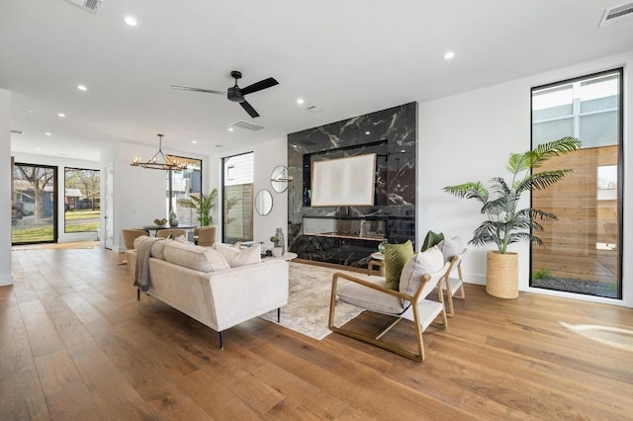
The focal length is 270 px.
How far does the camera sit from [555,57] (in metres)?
3.35

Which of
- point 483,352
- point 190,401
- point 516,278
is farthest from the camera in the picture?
point 516,278

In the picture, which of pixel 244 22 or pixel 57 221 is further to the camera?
pixel 57 221

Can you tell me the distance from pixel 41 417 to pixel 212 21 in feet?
10.7

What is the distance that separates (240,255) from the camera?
103 inches

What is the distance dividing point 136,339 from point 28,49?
3.48m

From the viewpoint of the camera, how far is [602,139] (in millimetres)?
3492

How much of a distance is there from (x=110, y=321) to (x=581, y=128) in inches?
243

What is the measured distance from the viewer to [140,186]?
768cm

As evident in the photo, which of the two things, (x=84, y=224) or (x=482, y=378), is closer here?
(x=482, y=378)

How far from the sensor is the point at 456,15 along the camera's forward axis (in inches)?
102

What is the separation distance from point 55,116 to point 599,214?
9.10 metres

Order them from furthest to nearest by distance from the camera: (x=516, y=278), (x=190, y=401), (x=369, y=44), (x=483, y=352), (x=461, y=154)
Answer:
(x=461, y=154) → (x=516, y=278) → (x=369, y=44) → (x=483, y=352) → (x=190, y=401)

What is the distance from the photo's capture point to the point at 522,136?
12.8 feet

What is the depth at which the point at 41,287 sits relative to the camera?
407 centimetres

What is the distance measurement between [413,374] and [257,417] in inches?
44.2

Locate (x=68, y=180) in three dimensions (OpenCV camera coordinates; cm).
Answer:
(-850, -103, 931)

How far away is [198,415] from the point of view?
1.58m

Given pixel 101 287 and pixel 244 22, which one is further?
pixel 101 287

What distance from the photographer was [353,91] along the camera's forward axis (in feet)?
14.0

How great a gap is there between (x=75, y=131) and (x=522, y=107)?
29.2 feet

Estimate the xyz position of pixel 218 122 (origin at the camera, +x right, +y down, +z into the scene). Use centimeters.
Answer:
(-204, -184, 563)

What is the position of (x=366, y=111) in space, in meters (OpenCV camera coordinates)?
(0.95, -1.88, 5.14)
